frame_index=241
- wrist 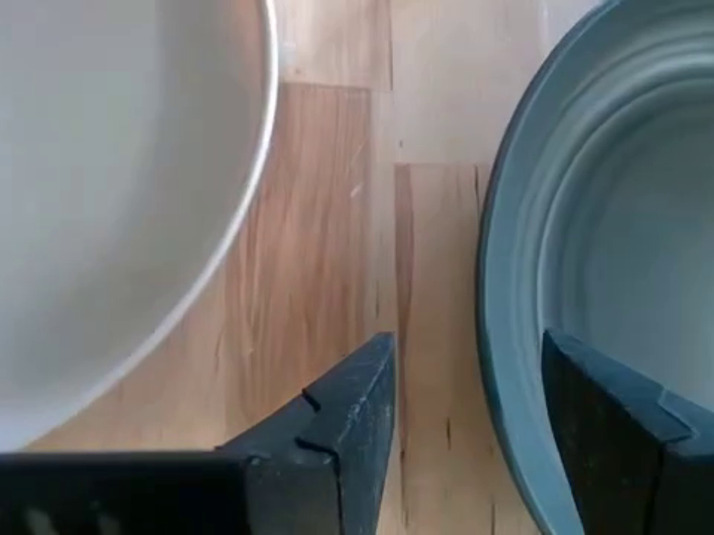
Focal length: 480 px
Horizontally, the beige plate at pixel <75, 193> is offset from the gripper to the left.
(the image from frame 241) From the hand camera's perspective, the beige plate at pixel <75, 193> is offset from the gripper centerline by 0.032m up.
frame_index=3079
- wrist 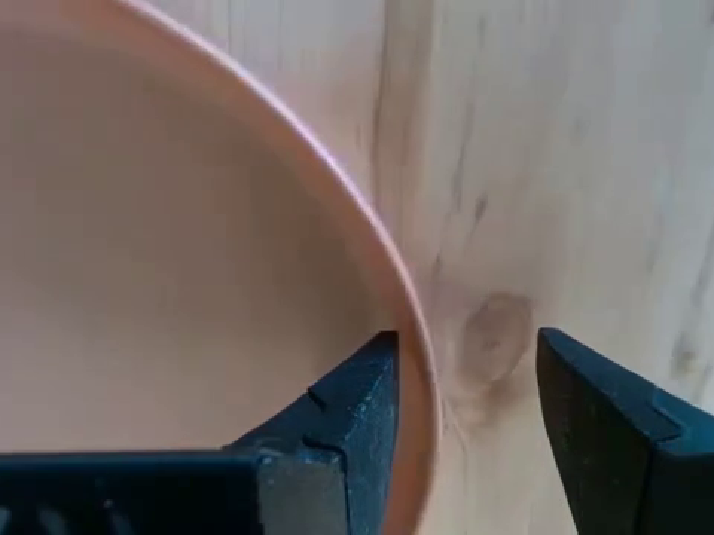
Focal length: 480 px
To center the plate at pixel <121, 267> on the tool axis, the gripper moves 0.081m to the left and 0.017m up.
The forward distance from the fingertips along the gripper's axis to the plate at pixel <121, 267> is 0.008m.
